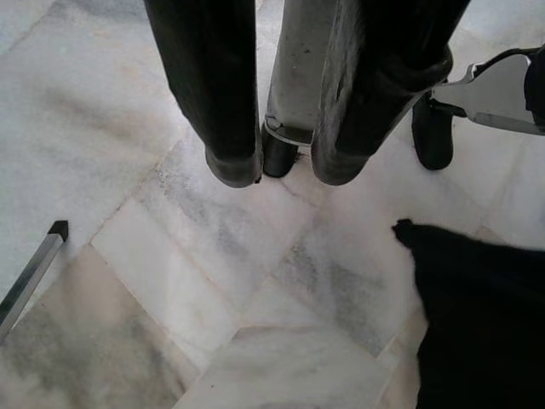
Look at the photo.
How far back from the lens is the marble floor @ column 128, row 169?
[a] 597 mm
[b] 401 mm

[a] 597 mm

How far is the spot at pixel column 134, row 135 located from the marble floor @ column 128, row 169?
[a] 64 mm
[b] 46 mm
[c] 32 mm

[a] 64 mm

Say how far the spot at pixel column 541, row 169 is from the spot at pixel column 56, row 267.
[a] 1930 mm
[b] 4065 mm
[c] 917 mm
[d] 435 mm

[c] 917 mm

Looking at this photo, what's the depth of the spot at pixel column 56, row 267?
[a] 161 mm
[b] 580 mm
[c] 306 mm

[b] 580 mm

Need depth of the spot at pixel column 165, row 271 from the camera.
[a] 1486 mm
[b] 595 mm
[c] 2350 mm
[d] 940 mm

[b] 595 mm

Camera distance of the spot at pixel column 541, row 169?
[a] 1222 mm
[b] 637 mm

[b] 637 mm

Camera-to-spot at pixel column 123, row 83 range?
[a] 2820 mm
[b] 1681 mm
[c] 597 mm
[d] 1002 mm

[c] 597 mm

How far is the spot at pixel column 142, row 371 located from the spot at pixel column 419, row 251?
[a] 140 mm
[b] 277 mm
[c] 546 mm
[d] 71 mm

[c] 546 mm

